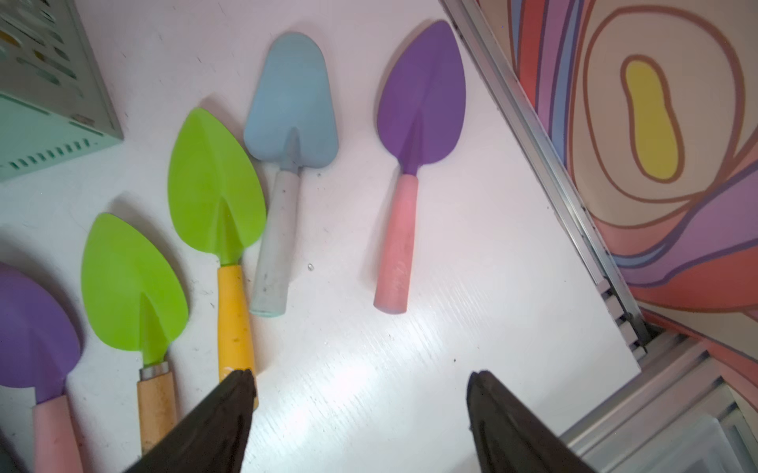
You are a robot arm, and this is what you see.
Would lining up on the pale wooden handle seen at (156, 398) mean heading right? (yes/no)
no
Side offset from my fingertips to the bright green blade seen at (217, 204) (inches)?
About 4.9 in left, I think.
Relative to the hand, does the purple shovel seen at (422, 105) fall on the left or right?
Should be right.
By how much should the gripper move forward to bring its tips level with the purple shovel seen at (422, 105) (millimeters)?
Approx. 192 mm.
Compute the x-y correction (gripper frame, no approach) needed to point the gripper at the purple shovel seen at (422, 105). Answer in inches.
Shift 1.8 in right and 3.1 in up.
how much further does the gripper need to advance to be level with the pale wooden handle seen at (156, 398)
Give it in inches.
That'd be 2.6 in.
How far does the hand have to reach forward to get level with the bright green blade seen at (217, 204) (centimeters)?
Looks like 14.1 cm.
